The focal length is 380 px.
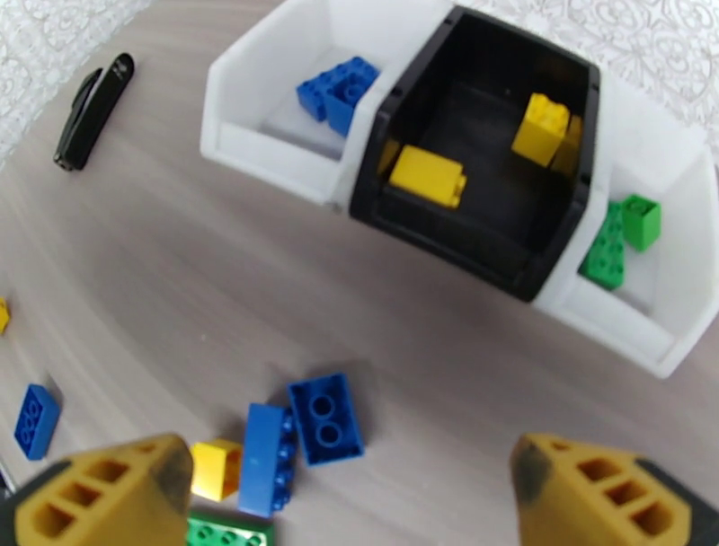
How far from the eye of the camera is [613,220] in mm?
213

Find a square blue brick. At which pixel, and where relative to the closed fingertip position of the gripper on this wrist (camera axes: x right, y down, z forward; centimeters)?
(326, 419), offset (-1.8, 2.9, 10.3)

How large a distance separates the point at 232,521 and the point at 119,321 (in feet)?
0.54

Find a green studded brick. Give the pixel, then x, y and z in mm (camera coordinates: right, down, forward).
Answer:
[228, 531], at (-76, 152, 172)

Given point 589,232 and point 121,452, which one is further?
point 589,232

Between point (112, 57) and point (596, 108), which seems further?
point (112, 57)

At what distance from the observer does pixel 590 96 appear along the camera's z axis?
0.18 meters

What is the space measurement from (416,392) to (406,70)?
18.9 cm

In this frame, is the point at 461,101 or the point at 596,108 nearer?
the point at 596,108

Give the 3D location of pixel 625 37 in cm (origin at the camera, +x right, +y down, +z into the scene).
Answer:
(29.7, -26.2, 25.1)

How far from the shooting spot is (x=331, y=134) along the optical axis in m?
0.27

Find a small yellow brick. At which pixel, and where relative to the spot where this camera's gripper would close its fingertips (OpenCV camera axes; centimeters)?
[215, 470], offset (-8.0, 5.8, 8.5)

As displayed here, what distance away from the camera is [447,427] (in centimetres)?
20.4

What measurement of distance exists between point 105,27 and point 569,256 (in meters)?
0.72

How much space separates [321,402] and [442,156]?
0.610 feet

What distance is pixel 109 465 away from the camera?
6.7cm

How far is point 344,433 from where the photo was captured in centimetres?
19.3

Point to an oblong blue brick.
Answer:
[267,458]

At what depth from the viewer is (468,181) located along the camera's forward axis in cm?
25.1

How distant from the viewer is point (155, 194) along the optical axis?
0.886 feet

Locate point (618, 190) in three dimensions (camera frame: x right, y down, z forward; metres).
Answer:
(0.217, -0.070, 0.243)
